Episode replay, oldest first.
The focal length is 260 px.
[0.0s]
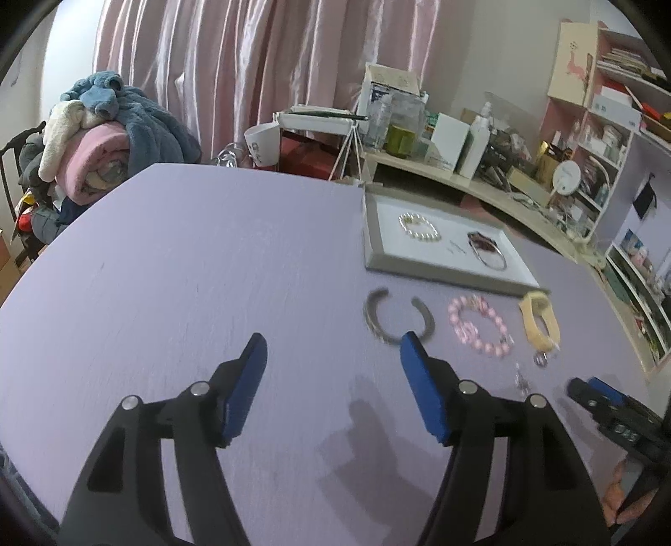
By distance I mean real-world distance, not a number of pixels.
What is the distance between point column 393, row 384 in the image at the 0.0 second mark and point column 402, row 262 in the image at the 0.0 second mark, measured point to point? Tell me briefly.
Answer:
Around 135 millimeters.
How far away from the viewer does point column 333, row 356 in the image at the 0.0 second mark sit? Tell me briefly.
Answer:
Close to 202 millimeters.
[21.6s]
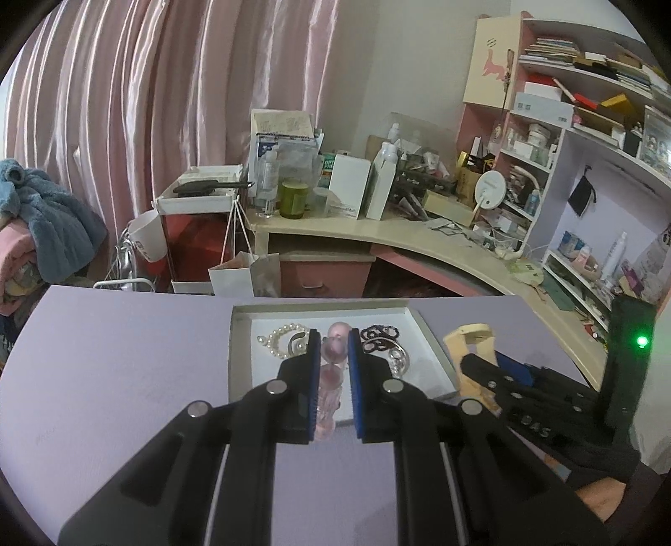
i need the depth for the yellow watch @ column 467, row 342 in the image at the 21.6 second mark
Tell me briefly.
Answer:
209 millimeters or so.
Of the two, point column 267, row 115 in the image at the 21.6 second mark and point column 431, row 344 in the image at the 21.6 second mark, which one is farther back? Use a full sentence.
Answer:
I think point column 267, row 115 in the image at the 21.6 second mark.
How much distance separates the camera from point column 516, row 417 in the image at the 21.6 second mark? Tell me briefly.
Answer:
That's 107 millimeters.
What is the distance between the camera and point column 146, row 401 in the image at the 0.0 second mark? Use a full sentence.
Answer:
Point column 146, row 401 in the image at the 0.0 second mark sits about 136 millimeters away.
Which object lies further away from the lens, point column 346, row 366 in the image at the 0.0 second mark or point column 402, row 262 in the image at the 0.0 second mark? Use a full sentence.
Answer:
Point column 402, row 262 in the image at the 0.0 second mark is the farther one.
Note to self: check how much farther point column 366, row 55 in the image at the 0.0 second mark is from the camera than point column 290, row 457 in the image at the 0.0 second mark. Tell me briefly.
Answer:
That's about 628 millimeters.
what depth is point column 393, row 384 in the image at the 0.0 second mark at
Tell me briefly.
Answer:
Roughly 191 millimeters from the viewpoint.
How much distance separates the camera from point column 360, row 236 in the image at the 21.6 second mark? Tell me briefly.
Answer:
735 millimeters or so.
